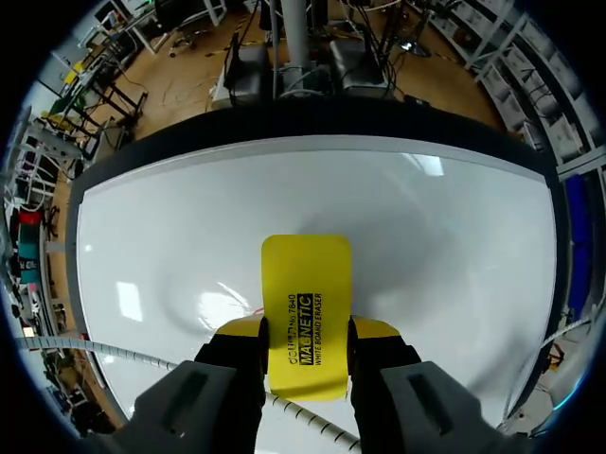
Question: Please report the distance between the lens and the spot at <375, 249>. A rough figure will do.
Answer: 6 inches

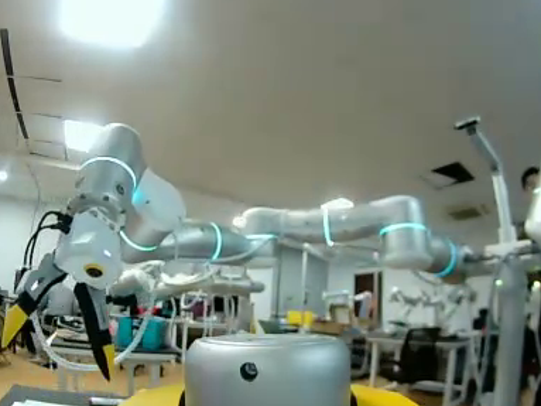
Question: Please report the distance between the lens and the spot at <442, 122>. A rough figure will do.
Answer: 89 inches

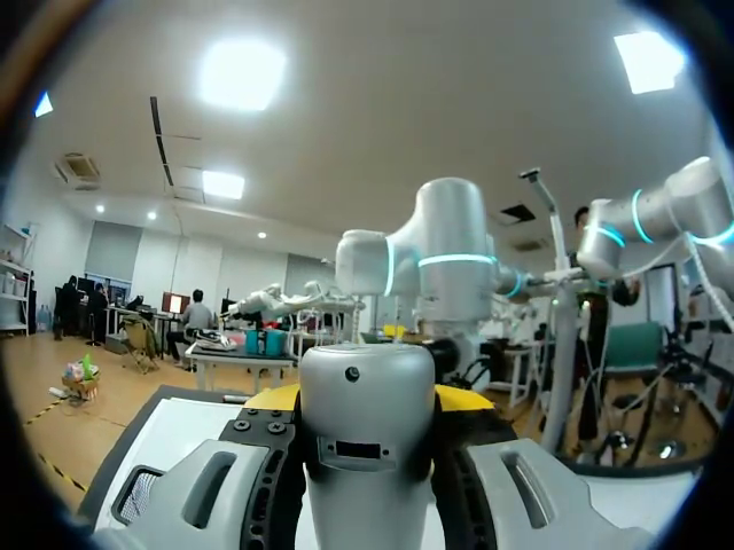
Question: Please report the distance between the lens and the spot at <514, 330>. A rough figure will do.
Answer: 112 inches

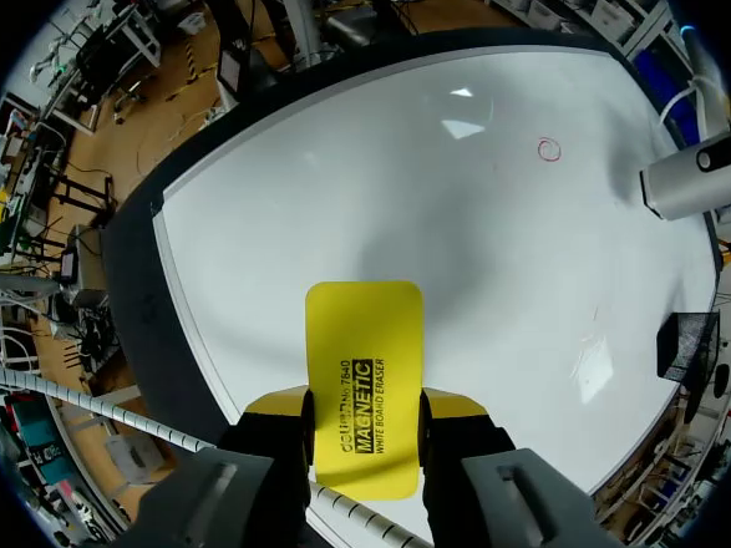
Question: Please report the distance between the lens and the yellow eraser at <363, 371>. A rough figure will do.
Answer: 4 inches

